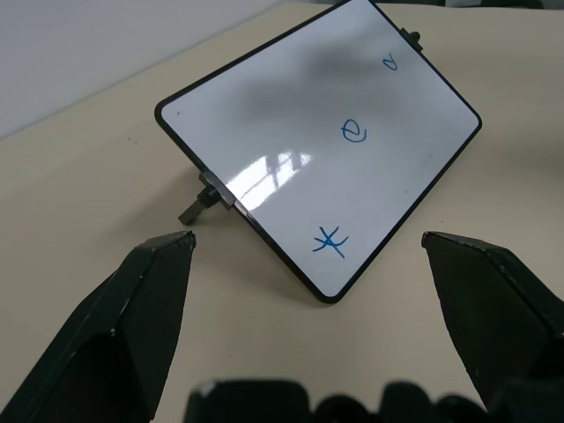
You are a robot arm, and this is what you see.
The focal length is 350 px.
(1) Depth reading at the point at (456, 250)? A rough figure will do.
Solution: Approximately 9 centimetres
(2) The point at (325, 168) to the point at (483, 122), how far? A rough figure will do.
Solution: Approximately 22 centimetres
(3) Find the depth of the point at (249, 398). A rough figure will do.
Solution: Approximately 5 centimetres
(4) how far the point at (414, 69) from the point at (291, 293)
A rough figure will do.
Solution: Approximately 26 centimetres
